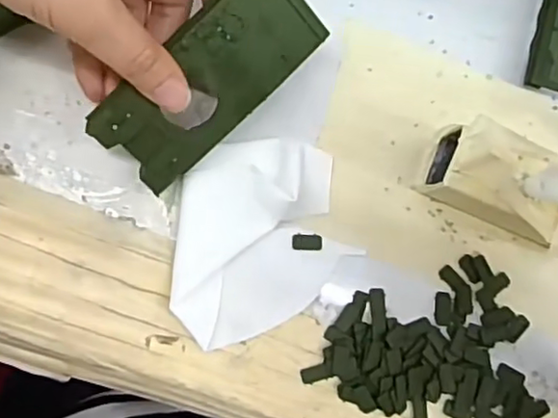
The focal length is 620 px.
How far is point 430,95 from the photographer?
31.5cm

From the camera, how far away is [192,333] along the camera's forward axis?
0.283m

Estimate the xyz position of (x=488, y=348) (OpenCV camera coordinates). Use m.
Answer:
(0.100, 0.067, 0.310)

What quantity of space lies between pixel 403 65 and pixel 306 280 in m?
0.119

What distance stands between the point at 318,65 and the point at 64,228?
0.145 metres

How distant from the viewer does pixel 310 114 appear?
0.304 metres

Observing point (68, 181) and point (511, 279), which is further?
point (511, 279)

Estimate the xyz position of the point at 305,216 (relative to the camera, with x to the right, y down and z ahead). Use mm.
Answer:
(13, 3, 299)

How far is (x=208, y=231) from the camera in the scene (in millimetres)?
288

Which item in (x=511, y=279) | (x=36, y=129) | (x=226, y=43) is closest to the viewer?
(x=226, y=43)

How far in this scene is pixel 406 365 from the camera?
0.972ft

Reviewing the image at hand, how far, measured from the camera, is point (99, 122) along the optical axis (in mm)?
259

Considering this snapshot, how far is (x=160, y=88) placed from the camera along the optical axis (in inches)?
9.65

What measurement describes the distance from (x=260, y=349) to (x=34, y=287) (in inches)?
4.18

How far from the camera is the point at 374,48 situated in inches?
12.26

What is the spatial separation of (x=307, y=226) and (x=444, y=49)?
116 mm

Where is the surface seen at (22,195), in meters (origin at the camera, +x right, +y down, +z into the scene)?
(-0.117, -0.006, 0.278)

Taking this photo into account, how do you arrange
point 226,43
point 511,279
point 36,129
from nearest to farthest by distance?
point 226,43 → point 36,129 → point 511,279

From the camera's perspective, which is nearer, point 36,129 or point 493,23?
point 36,129

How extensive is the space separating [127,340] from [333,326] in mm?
96

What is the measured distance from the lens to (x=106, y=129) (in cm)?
25.8

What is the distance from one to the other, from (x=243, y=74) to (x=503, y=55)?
14.6cm
